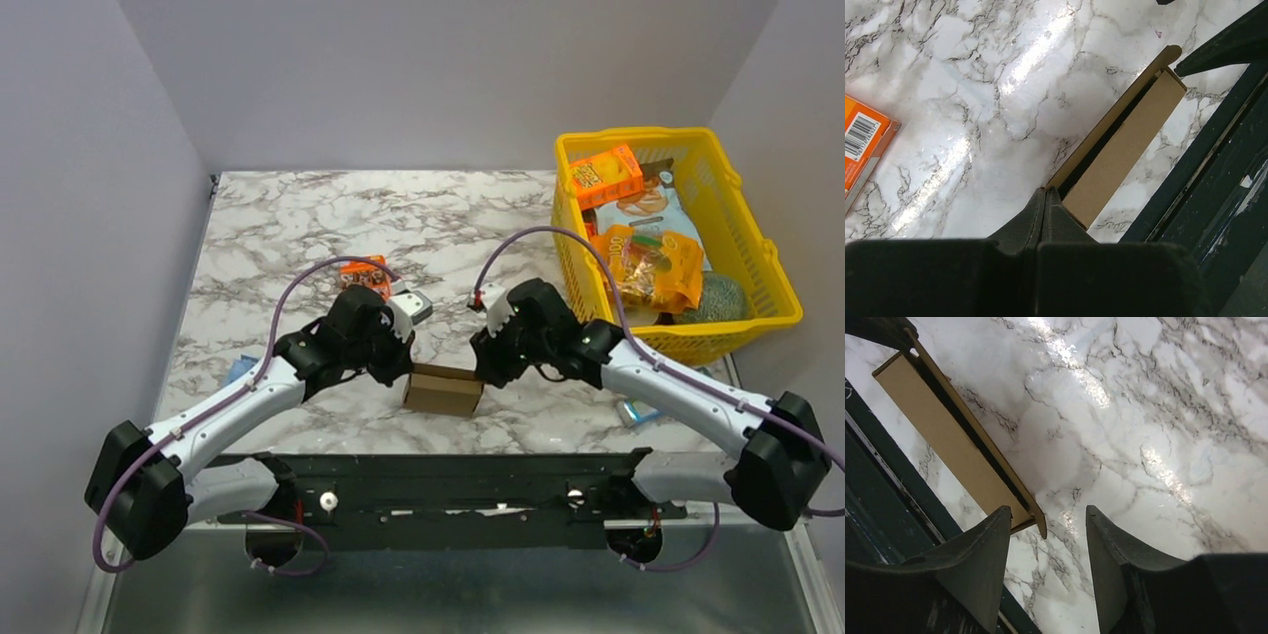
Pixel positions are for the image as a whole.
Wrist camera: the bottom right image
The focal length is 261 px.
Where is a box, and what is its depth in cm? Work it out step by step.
Pixel: (944, 432)
Edges: (893, 356), (1023, 529)
Size in pixels = √((1023 − 893)² + (529 − 356)²) = 216 px
Physical size ≈ 13.1 cm
Depth = focal length × physical size / size in pixels = 261 × 13.1 / 216 = 15.8 cm
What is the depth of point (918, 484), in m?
0.28
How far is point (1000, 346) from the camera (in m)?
0.25
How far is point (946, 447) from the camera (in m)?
0.17
